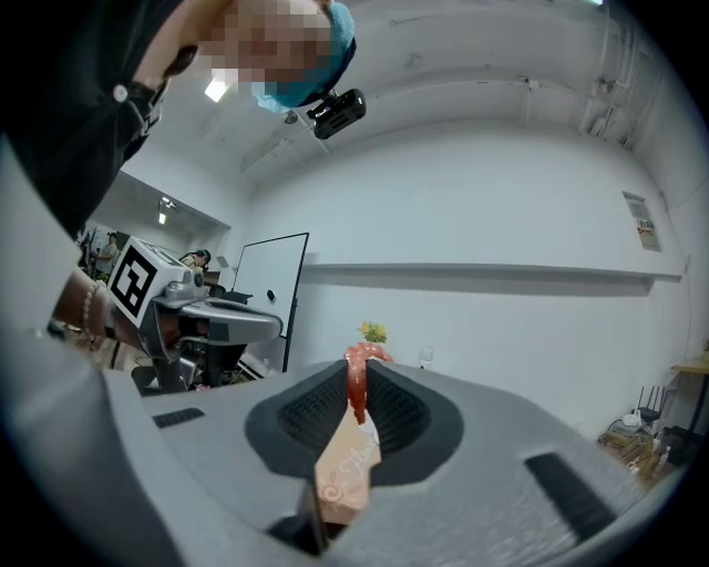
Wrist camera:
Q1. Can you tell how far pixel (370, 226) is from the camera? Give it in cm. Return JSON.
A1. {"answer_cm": 130.9}

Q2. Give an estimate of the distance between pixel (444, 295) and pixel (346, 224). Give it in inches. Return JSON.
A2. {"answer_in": 38.9}

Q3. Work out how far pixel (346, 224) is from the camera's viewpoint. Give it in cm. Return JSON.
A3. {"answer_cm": 143.3}

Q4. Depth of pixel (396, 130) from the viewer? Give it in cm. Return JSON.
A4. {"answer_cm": 149.2}

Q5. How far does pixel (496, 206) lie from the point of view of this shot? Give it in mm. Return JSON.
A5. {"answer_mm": 882}

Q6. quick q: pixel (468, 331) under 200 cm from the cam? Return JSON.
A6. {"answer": true}

